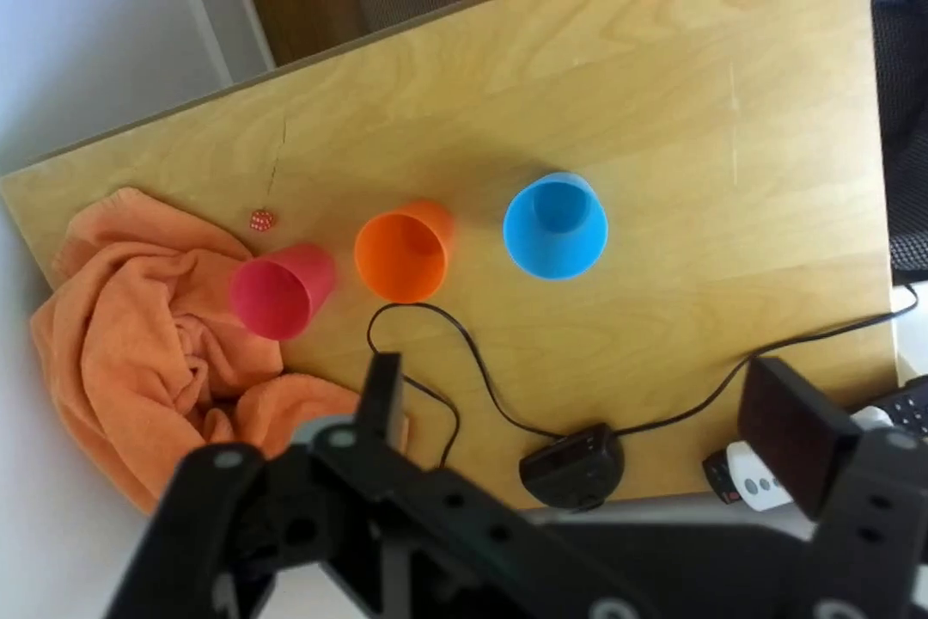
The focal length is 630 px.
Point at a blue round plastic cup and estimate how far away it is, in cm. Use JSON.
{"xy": [553, 224], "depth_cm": 54.9}
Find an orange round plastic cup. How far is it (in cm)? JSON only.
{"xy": [404, 239], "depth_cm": 57.3}
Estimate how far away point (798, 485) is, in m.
0.134
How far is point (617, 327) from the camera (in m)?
0.576
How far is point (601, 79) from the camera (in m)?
0.495
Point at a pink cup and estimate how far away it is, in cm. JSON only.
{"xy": [294, 267], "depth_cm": 53.5}
